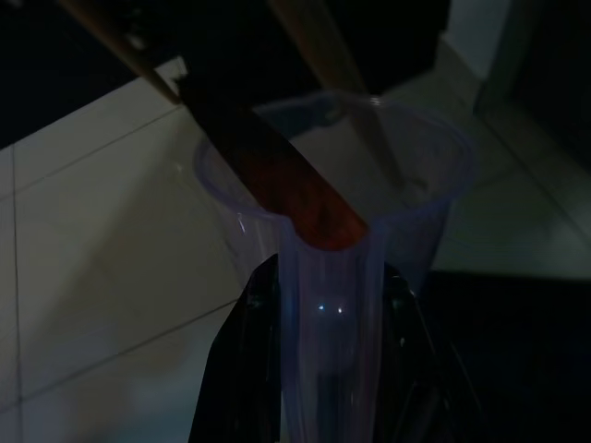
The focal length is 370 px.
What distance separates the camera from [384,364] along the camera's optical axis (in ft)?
0.258

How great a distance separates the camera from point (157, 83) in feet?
2.237

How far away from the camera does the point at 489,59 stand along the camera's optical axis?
2.547 ft

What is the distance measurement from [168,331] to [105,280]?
22.8cm

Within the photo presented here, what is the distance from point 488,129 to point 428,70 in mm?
216

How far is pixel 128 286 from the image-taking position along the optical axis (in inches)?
34.28

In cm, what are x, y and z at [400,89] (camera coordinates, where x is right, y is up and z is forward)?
(25.8, 33.0, 93.3)

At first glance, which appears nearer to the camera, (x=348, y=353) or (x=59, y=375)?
(x=348, y=353)

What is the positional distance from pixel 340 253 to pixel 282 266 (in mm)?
15

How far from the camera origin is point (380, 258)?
0.090 meters

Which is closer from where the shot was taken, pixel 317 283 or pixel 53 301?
pixel 317 283

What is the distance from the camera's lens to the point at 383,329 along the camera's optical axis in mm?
80

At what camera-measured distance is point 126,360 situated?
0.802 metres

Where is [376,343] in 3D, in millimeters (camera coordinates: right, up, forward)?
(18, -28, 84)

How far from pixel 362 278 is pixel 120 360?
2.856ft

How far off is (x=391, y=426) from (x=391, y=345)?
0.016m

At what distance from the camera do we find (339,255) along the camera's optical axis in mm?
93

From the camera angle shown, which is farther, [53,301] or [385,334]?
[53,301]

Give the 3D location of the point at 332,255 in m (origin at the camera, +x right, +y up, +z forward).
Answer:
(0.009, -0.009, 0.093)

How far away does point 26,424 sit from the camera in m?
0.797
